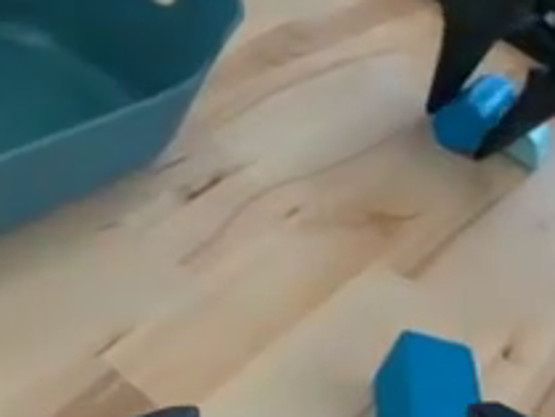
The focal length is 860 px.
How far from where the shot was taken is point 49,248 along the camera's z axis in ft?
1.117

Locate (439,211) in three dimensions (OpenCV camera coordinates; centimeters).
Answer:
(8.5, 0.2, 45.9)

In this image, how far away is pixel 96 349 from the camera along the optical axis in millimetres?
308

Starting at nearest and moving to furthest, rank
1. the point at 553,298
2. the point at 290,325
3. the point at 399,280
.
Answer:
1. the point at 290,325
2. the point at 399,280
3. the point at 553,298

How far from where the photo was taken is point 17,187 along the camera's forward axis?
0.314 m

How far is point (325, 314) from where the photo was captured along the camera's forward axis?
364 millimetres

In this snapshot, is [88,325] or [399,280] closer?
[88,325]

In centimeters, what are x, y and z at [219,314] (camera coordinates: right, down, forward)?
(-2.4, 4.3, 34.3)

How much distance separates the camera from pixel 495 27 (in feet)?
1.596

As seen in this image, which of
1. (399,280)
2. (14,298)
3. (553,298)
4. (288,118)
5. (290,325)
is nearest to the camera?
(14,298)

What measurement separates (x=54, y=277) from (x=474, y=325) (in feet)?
0.621

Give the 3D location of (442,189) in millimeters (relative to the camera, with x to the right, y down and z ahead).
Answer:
(90, -9, 477)

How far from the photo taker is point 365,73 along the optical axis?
0.556 meters

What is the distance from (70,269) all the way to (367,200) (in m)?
0.169

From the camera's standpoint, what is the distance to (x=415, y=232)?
1.430ft

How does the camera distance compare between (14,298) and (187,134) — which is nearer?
(14,298)

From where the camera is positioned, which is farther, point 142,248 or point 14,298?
point 142,248

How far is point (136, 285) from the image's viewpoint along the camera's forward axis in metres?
0.341

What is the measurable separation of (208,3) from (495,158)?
0.708 feet

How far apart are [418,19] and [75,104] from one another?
1.042 feet

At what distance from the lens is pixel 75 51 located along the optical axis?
0.439 metres

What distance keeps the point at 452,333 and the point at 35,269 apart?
0.182m

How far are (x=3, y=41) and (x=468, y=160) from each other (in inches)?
10.42
